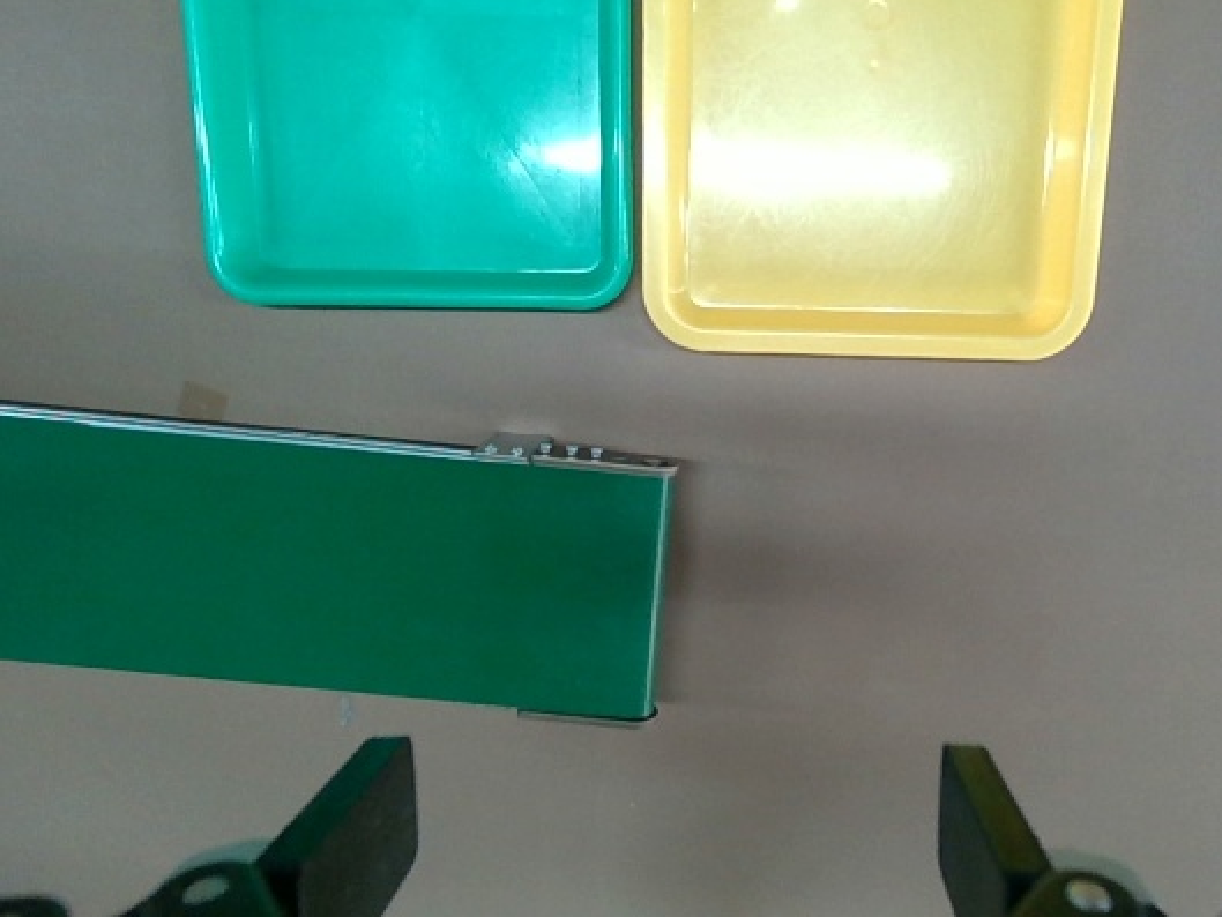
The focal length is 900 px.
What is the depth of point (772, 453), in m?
0.570
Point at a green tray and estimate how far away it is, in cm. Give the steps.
Location: (407, 49)
Endpoints: (195, 95), (629, 95)
Span in pixels = 629 - 195 = 434 px
Real span ~ 24.9 cm
Distance from the camera = focal length * real span / span in pixels = 900 * 24.9 / 434 = 51.6 cm
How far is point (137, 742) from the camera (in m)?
0.614
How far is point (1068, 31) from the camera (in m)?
0.512
